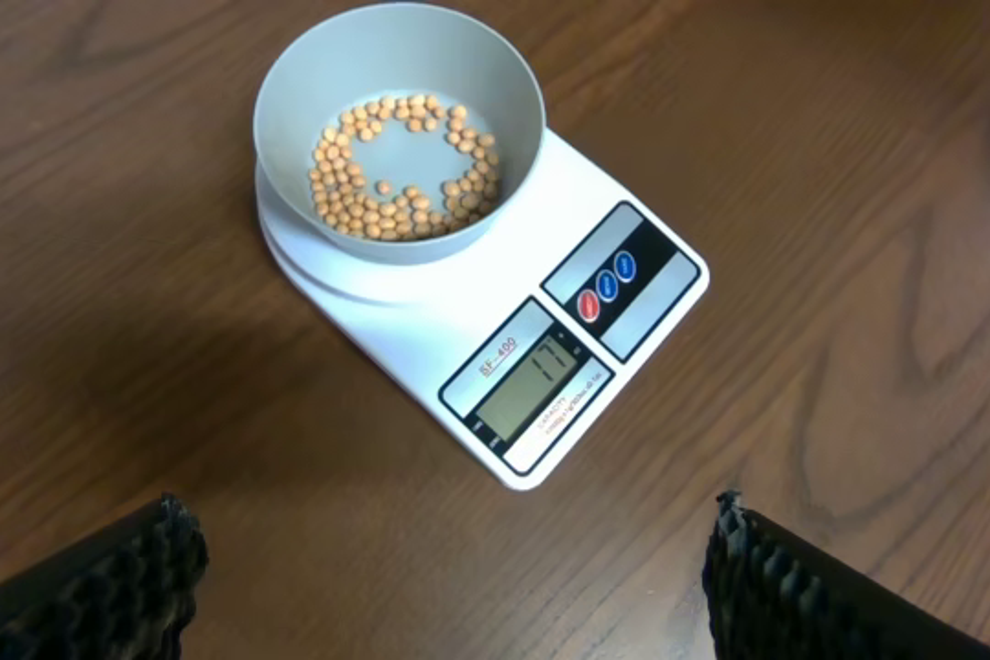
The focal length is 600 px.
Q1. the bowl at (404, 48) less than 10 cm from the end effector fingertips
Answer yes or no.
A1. no

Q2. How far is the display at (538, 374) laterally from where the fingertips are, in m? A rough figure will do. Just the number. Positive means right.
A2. +0.04

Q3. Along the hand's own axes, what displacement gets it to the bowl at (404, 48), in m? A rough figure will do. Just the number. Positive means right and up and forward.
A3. -0.03, +0.07, +0.24

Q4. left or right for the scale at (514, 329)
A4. right

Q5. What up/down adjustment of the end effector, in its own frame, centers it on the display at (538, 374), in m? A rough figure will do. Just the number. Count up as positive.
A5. -0.07

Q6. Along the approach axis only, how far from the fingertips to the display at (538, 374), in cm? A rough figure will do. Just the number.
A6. 17

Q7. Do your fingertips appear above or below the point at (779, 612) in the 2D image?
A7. above

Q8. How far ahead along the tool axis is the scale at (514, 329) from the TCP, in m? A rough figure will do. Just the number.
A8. 0.18

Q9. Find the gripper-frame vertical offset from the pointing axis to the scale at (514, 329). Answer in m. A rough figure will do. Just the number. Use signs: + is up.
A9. -0.05

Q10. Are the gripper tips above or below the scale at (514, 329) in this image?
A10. below

